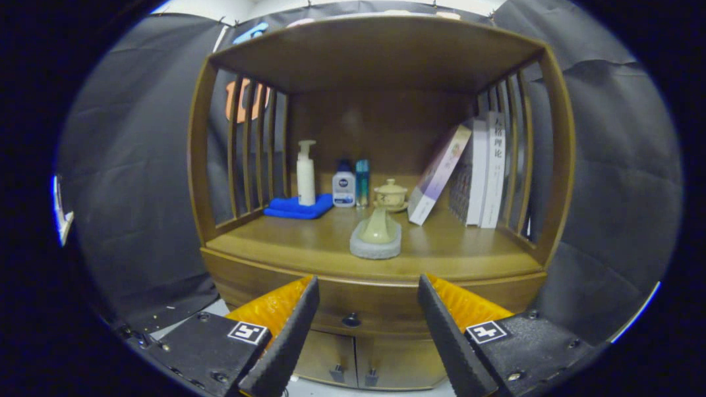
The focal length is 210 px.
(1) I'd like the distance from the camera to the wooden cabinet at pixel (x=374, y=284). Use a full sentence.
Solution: The camera is separated from the wooden cabinet at pixel (x=374, y=284) by 0.231 m.
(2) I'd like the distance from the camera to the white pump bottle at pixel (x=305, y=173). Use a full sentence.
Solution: The camera is separated from the white pump bottle at pixel (x=305, y=173) by 0.520 m.
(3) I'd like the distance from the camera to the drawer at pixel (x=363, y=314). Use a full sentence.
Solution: The camera is separated from the drawer at pixel (x=363, y=314) by 0.242 m.
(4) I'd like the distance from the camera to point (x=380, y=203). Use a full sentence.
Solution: The camera is separated from point (x=380, y=203) by 0.508 m.
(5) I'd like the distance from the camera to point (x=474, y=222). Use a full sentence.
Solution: The camera is separated from point (x=474, y=222) by 0.383 m.
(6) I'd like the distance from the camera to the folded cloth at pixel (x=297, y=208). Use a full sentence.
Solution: The camera is separated from the folded cloth at pixel (x=297, y=208) by 0.474 m.
